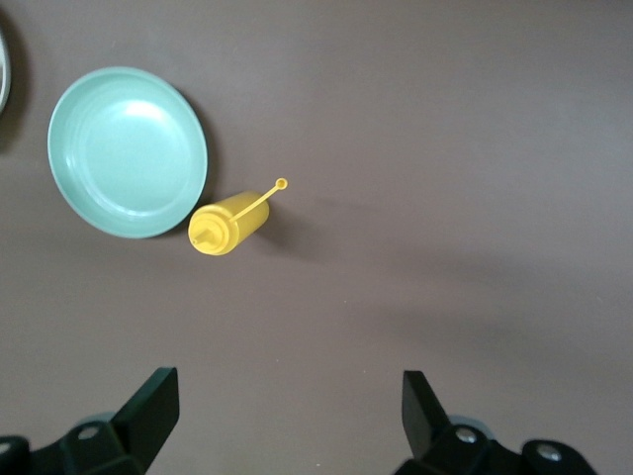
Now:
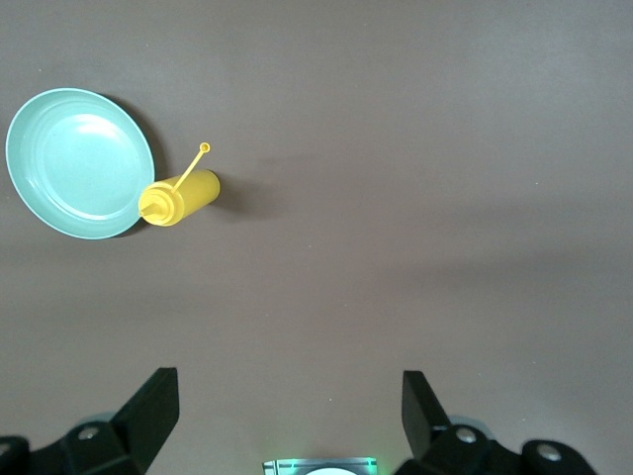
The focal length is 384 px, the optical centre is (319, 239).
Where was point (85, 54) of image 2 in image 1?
[166, 41]
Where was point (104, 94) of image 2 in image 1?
[174, 86]
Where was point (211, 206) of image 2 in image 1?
[254, 233]
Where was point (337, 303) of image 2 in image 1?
[357, 367]
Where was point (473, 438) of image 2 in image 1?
on the gripper
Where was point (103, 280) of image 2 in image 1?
[112, 278]
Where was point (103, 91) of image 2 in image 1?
[174, 83]
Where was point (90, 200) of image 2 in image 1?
[125, 192]
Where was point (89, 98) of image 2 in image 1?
[157, 87]
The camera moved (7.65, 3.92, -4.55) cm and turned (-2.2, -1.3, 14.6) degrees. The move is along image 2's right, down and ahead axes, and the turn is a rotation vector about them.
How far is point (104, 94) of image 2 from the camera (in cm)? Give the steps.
Same point in image 1: (174, 86)
Lens distortion: small
Corrected for the turn = (174, 86) rotated by (2.2, 1.3, -14.6) degrees = (146, 111)
Parallax in x = 146 - 104 = 42 px
Pixels from centre = 146 - 319 = -173 px
Depth = (focal length * move right - pixels from centre * move ahead) / parallax = (384 * 7.65 - (-173) * (-4.55)) / 42 = (2937.6 - 787.15) / 42 = 2150.45 / 42 = 51.2 cm
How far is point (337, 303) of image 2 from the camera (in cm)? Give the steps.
Same point in image 1: (357, 367)
Lens distortion: small
Corrected for the turn = (357, 367) rotated by (2.2, 1.3, -14.6) degrees = (394, 337)
Parallax in x = 394 - 337 = 57 px
Pixels from centre = 394 - 319 = 75 px
Depth = (focal length * move right - pixels from centre * move ahead) / parallax = (384 * 7.65 - 75 * (-4.55)) / 57 = (2937.6 - (-341.25)) / 57 = 3278.85 / 57 = 57.5 cm
